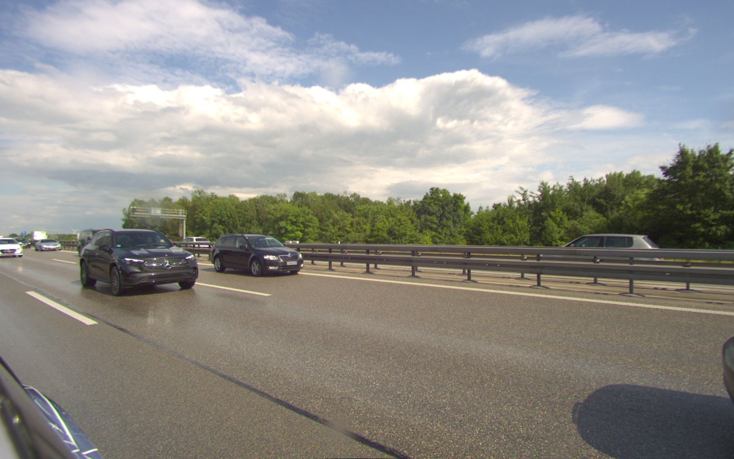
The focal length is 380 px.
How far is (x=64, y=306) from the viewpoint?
8.19 m

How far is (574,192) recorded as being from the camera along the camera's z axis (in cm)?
6038

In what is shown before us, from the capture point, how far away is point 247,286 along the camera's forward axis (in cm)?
1070

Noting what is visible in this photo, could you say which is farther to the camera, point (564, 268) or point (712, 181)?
point (712, 181)

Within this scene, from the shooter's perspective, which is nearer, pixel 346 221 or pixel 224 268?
pixel 224 268

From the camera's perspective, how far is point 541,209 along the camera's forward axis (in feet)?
181

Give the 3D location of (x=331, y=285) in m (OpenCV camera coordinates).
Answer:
(-0.83, 1.56, 10.67)

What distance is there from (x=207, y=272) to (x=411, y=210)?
191ft

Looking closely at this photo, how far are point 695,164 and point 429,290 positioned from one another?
94.6 feet

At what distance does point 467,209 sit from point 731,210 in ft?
148

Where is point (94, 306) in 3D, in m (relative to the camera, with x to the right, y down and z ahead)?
(-5.60, 1.60, 8.00)

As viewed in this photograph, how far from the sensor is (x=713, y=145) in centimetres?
2703

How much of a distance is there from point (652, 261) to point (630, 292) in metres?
2.28

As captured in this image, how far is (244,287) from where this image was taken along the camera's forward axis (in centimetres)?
1051

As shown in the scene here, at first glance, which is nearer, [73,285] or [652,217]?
[73,285]

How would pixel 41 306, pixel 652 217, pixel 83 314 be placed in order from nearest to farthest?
1. pixel 83 314
2. pixel 41 306
3. pixel 652 217

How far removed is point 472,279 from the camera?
1140cm

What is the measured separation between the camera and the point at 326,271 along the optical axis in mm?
15001

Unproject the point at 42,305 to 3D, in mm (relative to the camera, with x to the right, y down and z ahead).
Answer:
(-6974, 1646, 8334)

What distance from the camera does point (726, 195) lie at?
25.5 meters

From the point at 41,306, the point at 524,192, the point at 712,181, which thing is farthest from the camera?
the point at 524,192

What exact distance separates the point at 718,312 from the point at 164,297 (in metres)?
11.5

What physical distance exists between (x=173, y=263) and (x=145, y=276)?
0.73m
